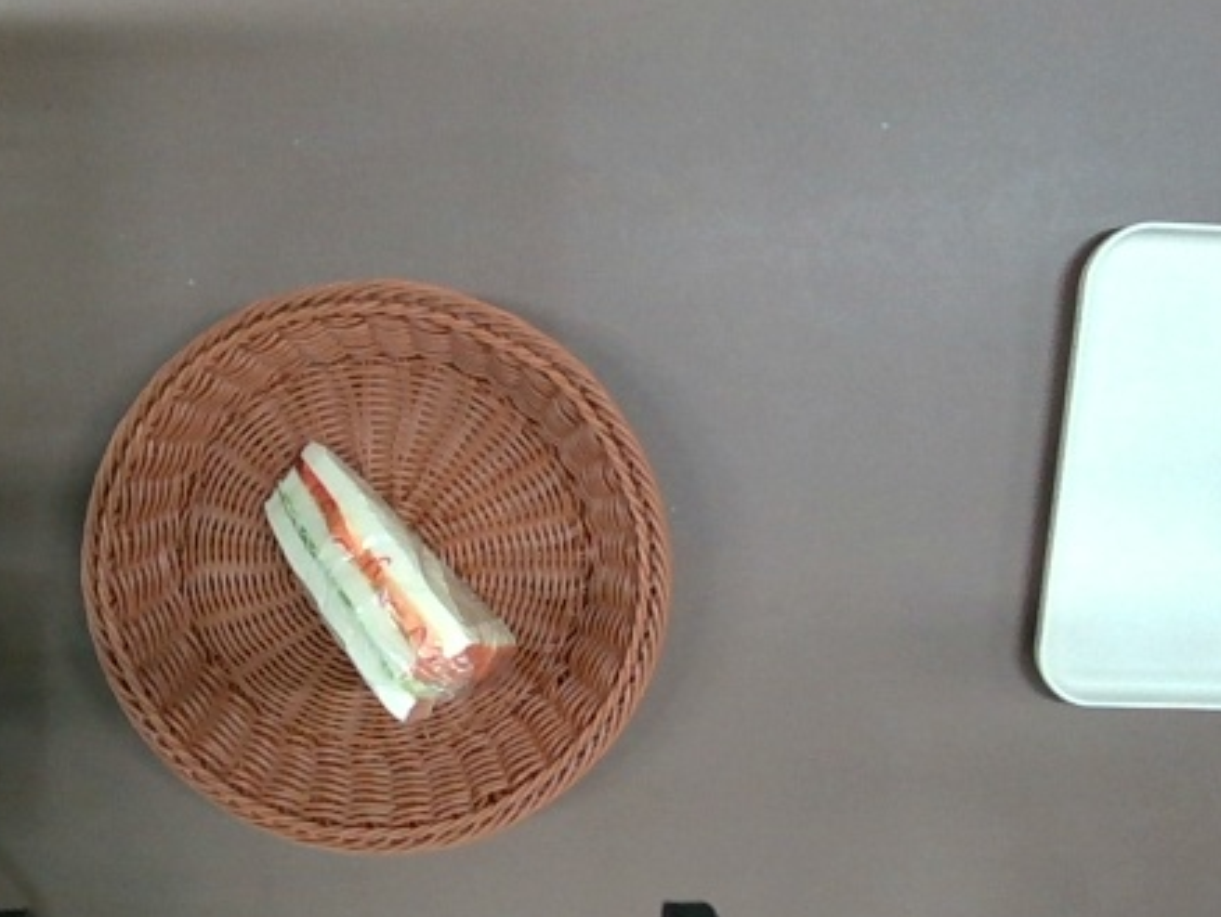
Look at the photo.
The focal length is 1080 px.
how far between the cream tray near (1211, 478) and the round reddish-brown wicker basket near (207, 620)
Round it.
55 cm
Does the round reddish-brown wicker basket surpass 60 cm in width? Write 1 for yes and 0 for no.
0
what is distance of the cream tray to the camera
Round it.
59 cm
